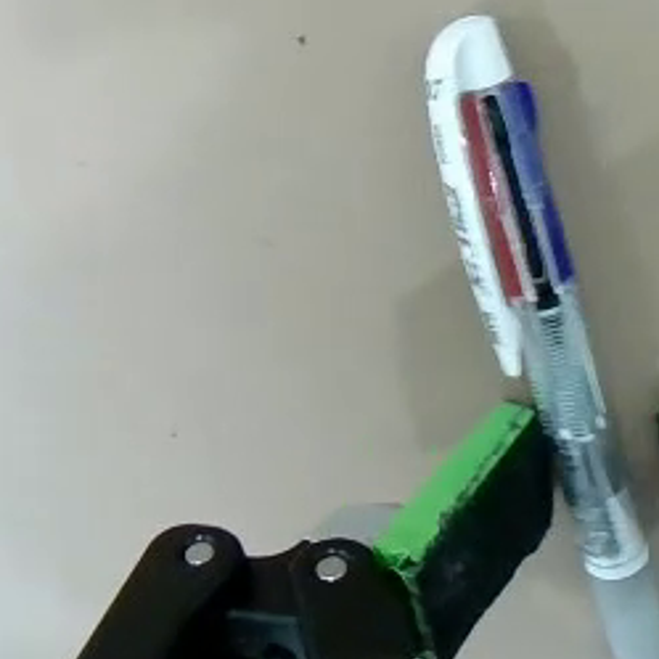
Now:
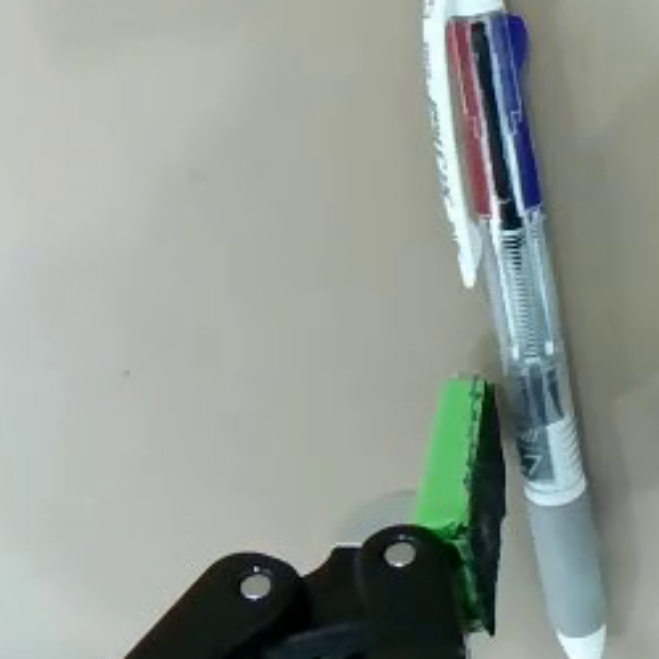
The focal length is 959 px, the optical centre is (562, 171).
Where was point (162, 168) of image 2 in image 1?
[228, 231]
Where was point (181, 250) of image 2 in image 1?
[242, 317]
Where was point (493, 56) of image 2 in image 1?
moved
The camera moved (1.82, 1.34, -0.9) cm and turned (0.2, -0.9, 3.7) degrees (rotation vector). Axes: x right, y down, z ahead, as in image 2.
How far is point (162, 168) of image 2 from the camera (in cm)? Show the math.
Match in image 1: (228, 231)
Lens distortion: too large to triangulate
Depth ≈ 14.9 cm
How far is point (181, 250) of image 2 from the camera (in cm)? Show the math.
Match in image 1: (242, 317)
Lens distortion: too large to triangulate
Depth ≈ 15.4 cm
